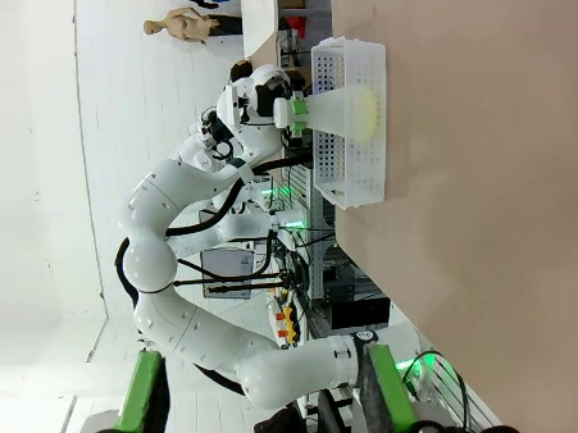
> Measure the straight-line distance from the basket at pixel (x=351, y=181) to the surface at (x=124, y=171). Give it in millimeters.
4114 millimeters
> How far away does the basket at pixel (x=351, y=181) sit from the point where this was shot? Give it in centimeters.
76.8 centimeters
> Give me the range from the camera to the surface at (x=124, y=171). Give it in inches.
175.9 inches
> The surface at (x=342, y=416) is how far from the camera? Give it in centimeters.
264.8 centimeters
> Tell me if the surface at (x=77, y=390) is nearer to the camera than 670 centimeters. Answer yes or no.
yes
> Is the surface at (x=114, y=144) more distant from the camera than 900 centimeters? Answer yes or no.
no
